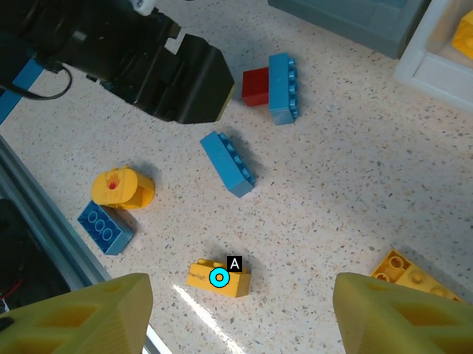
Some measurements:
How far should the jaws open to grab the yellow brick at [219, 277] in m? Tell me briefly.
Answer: Something like 0.025 m.
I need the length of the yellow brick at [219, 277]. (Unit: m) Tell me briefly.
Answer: Roughly 0.055 m.
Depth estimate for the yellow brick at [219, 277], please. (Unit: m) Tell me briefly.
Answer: Roughly 0.244 m.
